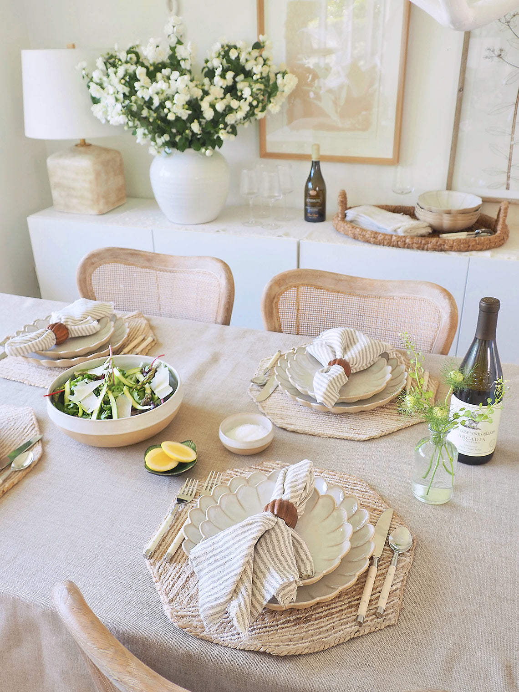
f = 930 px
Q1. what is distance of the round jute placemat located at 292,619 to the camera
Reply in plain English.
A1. 125cm or so.

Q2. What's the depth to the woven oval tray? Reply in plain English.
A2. The depth is 267cm.

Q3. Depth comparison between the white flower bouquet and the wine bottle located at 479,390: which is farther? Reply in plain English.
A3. It's the white flower bouquet.

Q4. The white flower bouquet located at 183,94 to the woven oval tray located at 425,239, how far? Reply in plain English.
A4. Straight line: 82cm.

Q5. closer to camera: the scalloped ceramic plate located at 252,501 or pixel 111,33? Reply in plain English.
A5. Should be the scalloped ceramic plate located at 252,501.

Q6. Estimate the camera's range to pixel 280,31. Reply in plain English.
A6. The depth is 294cm.

